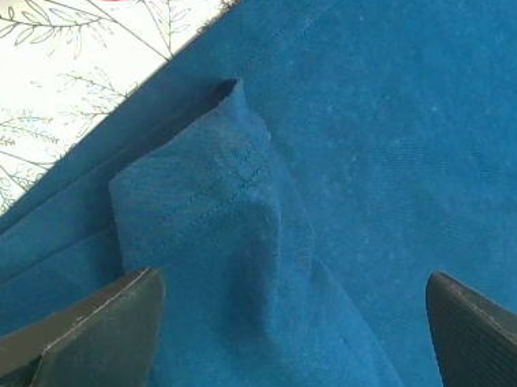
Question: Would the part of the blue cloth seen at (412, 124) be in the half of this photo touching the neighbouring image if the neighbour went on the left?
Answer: No.

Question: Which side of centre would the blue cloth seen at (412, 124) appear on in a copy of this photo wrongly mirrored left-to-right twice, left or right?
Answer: Right.

